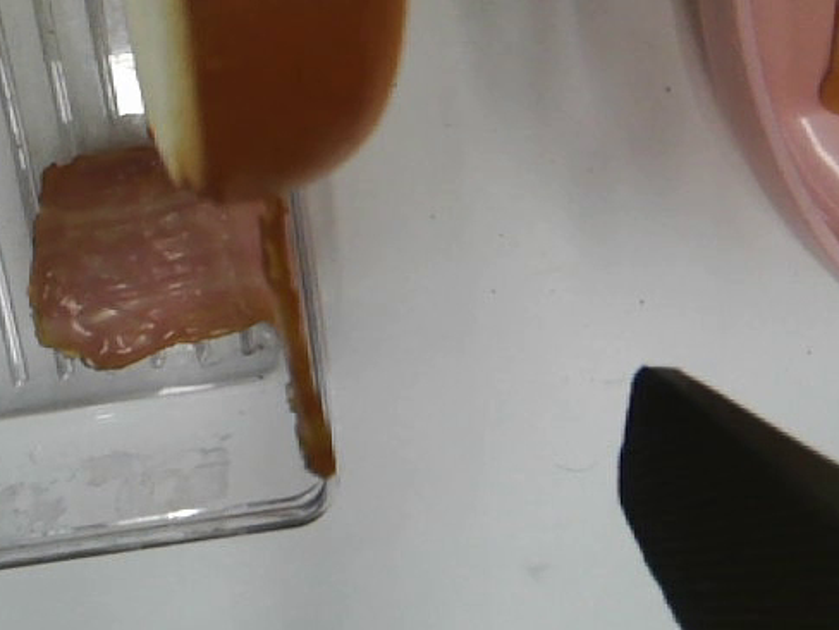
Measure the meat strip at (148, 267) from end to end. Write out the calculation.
Physical size ≈ 4.6 cm
Endpoints: (138, 144), (156, 354)
Size in the image = √((156 − 138)² + (354 − 144)²) = 211 px
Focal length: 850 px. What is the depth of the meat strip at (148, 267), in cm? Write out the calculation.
Depth = focal length × physical size / size in the image = 850 × 4.6 / 211 = 18.5 cm
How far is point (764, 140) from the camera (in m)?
0.180
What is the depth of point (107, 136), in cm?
19.3
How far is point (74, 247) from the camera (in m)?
0.183
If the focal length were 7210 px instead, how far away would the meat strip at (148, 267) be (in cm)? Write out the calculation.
Depth = focal length × physical size / size in the image = 7210 × 4.6 / 211 = 157.2 cm
